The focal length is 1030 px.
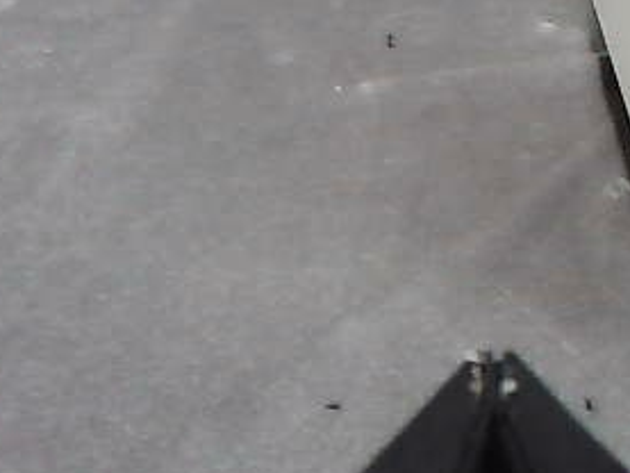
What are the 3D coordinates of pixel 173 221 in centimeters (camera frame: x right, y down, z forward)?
(-4.9, -0.6, 37.7)

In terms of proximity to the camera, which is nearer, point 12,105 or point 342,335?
point 342,335

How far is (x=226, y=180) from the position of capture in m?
0.397

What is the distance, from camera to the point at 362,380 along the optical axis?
299 millimetres

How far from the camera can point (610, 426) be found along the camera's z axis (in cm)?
27.2

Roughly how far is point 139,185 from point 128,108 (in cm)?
6.4

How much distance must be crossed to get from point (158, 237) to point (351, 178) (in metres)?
0.072

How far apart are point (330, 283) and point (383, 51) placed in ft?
0.559

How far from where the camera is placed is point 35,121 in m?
0.451

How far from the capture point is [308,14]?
516mm

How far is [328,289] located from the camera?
336 mm

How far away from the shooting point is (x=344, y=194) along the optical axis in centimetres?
38.0

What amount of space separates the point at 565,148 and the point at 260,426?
0.554 ft

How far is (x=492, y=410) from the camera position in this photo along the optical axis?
111 mm

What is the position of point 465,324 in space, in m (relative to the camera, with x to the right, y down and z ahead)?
(0.045, 0.027, 0.314)

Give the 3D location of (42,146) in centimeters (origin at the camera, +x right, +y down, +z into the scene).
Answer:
(-10.6, -3.6, 43.3)

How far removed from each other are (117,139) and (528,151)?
0.164m

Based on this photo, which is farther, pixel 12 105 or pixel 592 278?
pixel 12 105

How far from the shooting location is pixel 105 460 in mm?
289
